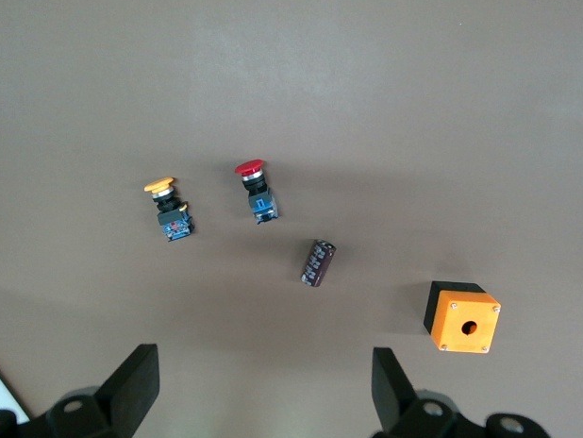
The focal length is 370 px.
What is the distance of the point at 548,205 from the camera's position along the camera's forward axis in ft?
1.676

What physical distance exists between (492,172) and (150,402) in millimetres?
504

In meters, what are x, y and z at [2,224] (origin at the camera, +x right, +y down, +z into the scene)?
(-0.406, 0.007, 0.510)

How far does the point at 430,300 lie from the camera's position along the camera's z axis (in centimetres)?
54.1

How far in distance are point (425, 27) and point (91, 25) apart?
40.8 cm

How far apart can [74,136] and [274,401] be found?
501 millimetres

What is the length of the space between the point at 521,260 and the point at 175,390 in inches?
22.67

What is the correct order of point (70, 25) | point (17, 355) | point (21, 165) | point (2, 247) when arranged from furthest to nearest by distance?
1. point (17, 355)
2. point (2, 247)
3. point (21, 165)
4. point (70, 25)

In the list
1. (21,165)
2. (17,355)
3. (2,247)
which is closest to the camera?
(21,165)

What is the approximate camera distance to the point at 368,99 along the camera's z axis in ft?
1.541

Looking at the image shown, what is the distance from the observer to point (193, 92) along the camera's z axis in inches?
18.30

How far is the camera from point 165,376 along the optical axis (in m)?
0.584

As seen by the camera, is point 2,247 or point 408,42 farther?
point 2,247

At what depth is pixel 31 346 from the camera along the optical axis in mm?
565

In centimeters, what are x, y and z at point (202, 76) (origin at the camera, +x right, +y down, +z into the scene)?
(-11.2, -17.9, 46.0)

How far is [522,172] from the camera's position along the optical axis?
0.498 metres

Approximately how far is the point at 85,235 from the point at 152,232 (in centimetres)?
9.6

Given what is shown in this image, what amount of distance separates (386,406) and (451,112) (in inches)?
17.19

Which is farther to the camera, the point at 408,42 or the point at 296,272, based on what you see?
the point at 296,272

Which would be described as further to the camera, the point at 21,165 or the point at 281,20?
the point at 21,165

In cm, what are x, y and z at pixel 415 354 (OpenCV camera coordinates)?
(19.8, 21.7, 57.7)

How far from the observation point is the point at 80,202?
1.649ft

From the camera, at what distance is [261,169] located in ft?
1.615
